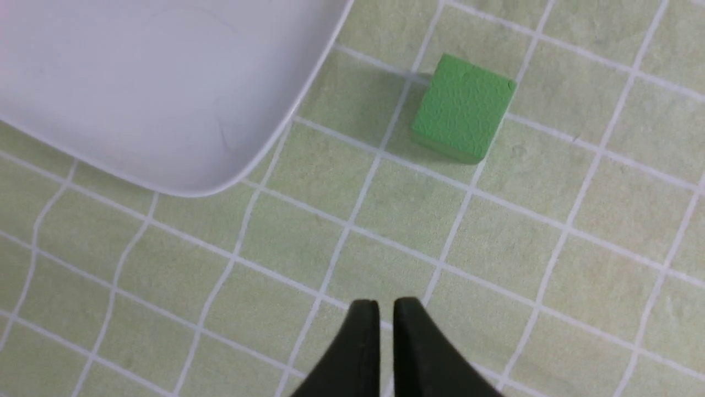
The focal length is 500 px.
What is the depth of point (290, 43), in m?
0.252
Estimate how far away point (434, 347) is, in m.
0.091
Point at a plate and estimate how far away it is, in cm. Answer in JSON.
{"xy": [157, 86], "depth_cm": 25.8}
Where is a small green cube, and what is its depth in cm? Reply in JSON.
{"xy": [468, 94], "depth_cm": 21.3}
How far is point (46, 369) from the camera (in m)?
0.265
